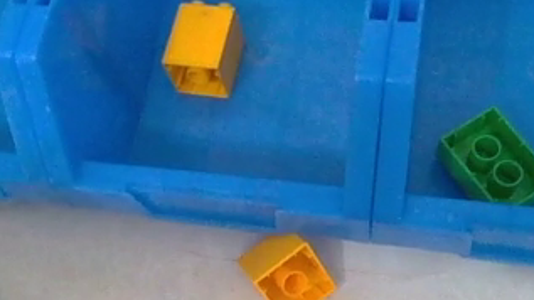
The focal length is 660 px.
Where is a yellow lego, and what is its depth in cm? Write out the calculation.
Location: (202, 53)
Endpoints: (193, 93), (216, 5)
Size in the image = sqrt((216 - 193)^2 + (93 - 5)^2) = 91 px
Actual size: about 5.0 cm
Distance = focal length * actual size / size in the image = 660 * 5.0 / 91 = 36.3 cm
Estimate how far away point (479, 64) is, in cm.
35.4
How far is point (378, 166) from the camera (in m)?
0.265
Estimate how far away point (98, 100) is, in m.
0.331
